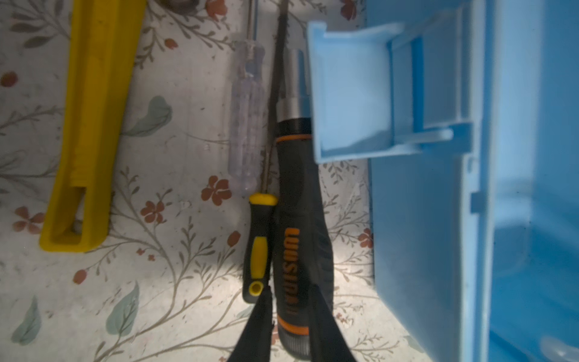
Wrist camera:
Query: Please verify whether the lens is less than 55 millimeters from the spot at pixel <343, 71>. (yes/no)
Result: no
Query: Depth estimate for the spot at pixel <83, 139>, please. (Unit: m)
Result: 0.096 meters
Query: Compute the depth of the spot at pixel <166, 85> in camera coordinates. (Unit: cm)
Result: 10.9 centimeters
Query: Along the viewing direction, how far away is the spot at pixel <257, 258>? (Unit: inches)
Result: 4.3 inches
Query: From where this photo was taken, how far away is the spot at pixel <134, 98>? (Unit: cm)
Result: 10.8 centimeters
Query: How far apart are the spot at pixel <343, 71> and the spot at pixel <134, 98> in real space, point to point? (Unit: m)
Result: 0.107 meters
